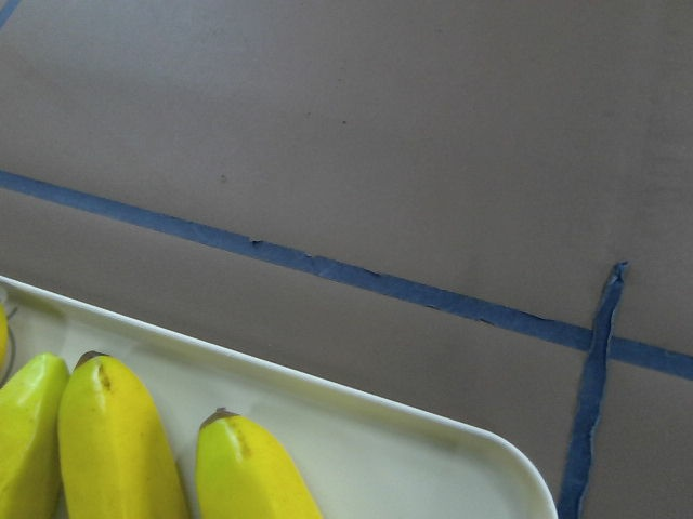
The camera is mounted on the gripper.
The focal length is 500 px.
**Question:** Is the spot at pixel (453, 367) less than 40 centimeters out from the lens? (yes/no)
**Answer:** Yes

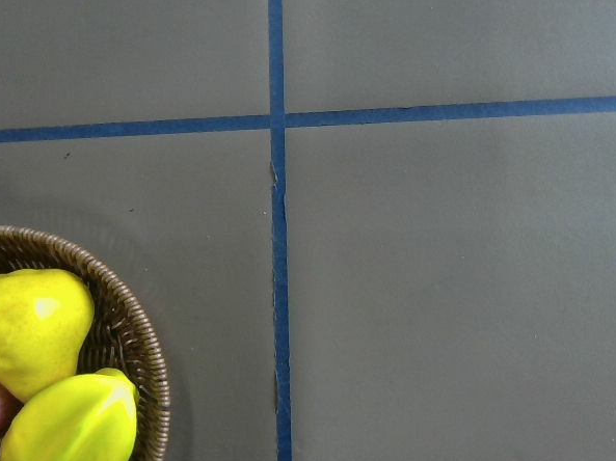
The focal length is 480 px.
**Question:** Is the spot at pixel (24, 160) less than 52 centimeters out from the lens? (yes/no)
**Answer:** Yes

